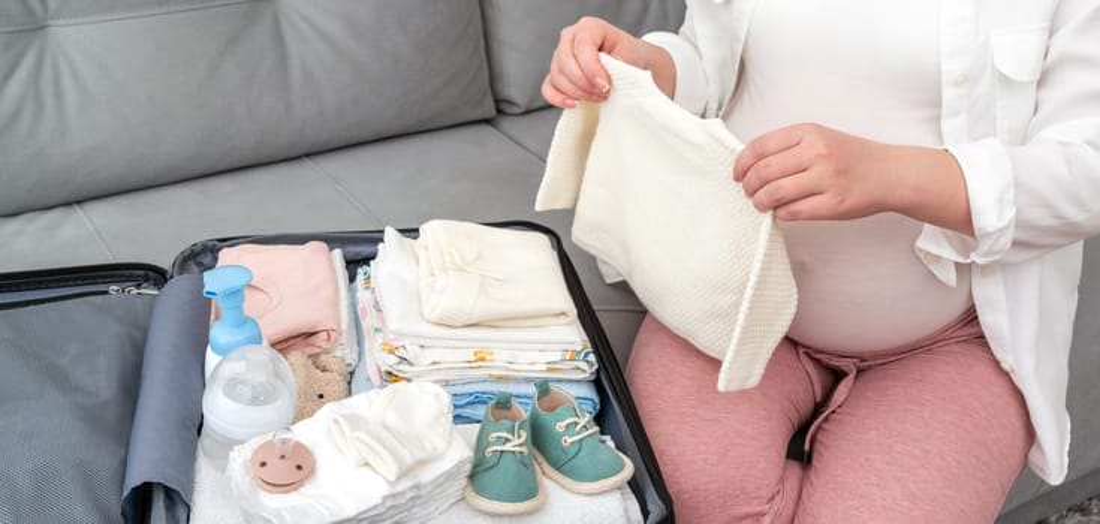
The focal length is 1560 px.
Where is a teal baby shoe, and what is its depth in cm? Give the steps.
Position in the image: (505, 463)
Opposite edges: (502, 391), (506, 514)
Size in the image = sqrt((506 - 502)^2 + (514 - 391)^2) = 123 px
Actual size: about 10.6 cm
Distance = focal length * actual size / size in the image = 1560 * 10.6 / 123 = 134.4 cm
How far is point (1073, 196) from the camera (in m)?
1.40
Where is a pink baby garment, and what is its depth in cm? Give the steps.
Position in the image: (291, 294)
Opposite edges: (252, 244), (330, 348)
Size in the image = sqrt((330 - 252)^2 + (348 - 244)^2) = 130 px
Actual size: about 12.7 cm
Distance = focal length * actual size / size in the image = 1560 * 12.7 / 130 = 152.4 cm
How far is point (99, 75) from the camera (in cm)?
185.7
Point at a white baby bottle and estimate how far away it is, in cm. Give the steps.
Position in the image: (246, 400)
Opposite edges: (205, 457), (277, 352)
Size in the image = sqrt((277 - 205)^2 + (457 - 352)^2) = 127 px
Actual size: about 10.9 cm
Distance = focal length * actual size / size in the image = 1560 * 10.9 / 127 = 133.9 cm
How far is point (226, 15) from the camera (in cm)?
193.8
